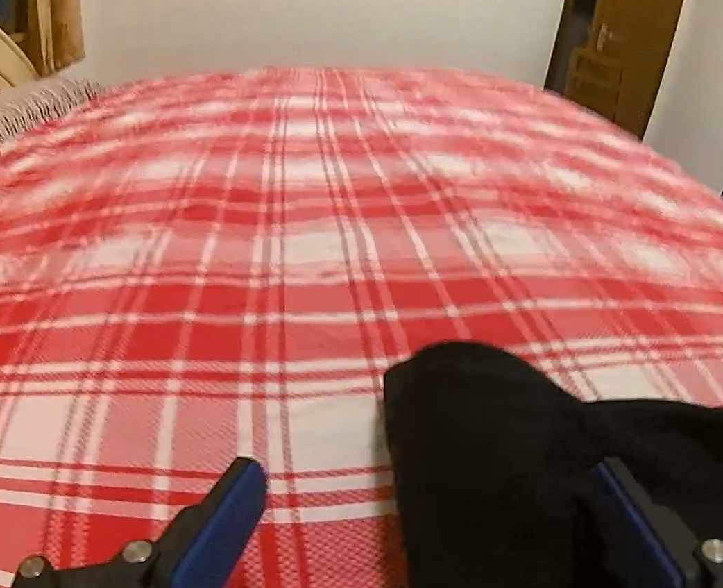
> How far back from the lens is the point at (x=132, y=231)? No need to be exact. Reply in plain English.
Looking through the camera, the point at (x=132, y=231) is about 33 cm away.
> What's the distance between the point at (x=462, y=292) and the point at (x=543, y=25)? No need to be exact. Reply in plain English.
Going straight from the point at (x=462, y=292) to the point at (x=543, y=25) covers 245 cm.
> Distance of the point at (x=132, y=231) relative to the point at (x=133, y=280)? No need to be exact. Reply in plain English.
The 3D distance between the point at (x=133, y=280) and the point at (x=132, y=231) comes to 8 cm.
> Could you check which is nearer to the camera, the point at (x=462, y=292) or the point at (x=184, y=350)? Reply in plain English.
When the point at (x=462, y=292) and the point at (x=184, y=350) are compared by distance to the camera, the closer is the point at (x=184, y=350).
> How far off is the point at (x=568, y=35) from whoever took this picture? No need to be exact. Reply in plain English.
Seen from the camera, the point at (x=568, y=35) lies at a depth of 189 cm.
